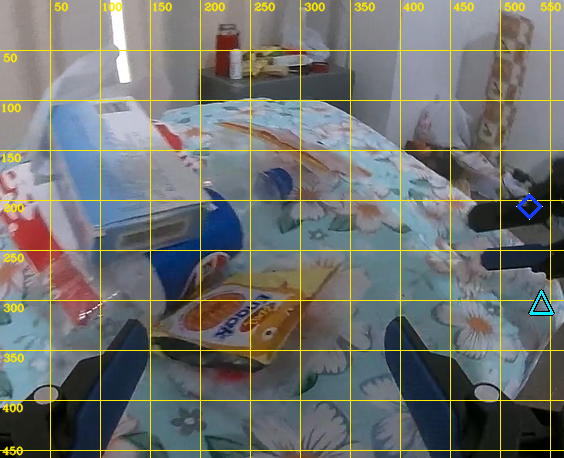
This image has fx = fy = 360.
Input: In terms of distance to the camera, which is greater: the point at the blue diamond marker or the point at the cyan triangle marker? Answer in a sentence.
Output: I think the point at the cyan triangle marker.
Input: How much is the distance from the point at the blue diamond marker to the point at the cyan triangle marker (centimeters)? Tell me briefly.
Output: Looks like 17.4 cm.
